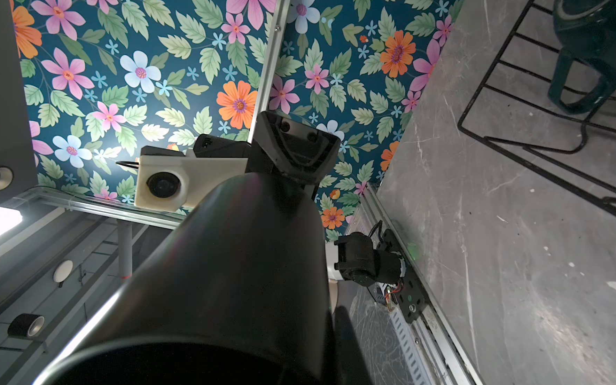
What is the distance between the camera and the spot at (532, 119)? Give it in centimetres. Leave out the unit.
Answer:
30.4
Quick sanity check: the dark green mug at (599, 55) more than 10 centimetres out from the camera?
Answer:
yes
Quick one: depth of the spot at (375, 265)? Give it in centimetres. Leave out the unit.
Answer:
47.3
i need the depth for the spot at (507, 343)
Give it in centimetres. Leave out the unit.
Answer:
28.4
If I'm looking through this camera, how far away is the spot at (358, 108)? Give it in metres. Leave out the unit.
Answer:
0.670
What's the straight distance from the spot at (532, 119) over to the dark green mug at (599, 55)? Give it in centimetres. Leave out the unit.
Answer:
16.3
